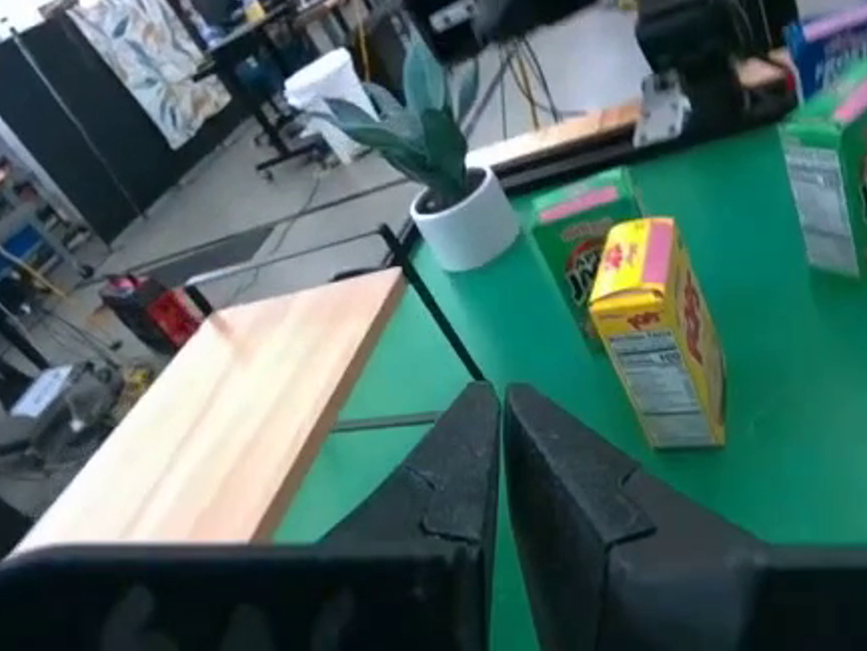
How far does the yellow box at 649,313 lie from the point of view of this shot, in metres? Approximately 0.336 metres.
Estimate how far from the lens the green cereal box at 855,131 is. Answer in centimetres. Approximately 37.7 centimetres.
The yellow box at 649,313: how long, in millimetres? Approximately 141 millimetres.
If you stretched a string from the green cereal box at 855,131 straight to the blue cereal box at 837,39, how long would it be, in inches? Approximately 5.4 inches.
